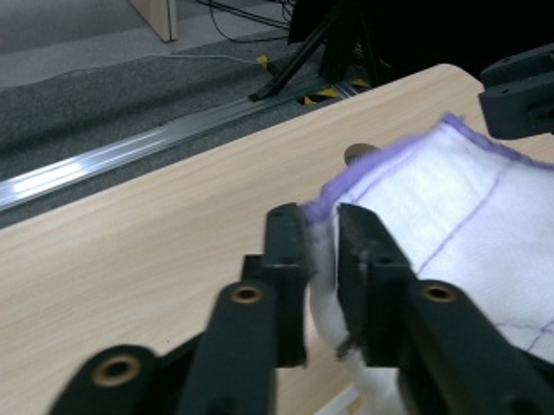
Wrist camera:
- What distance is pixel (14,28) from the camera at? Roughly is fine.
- 1.39 meters
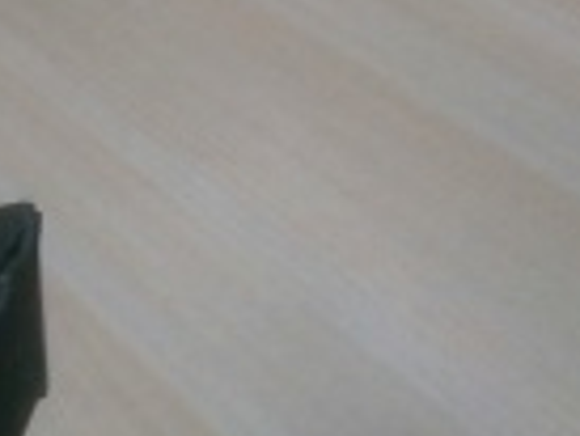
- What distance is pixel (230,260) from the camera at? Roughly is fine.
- 0.18 meters
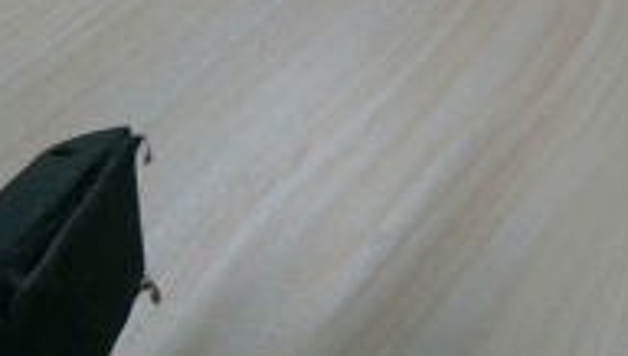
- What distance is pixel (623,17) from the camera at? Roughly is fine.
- 0.17 meters
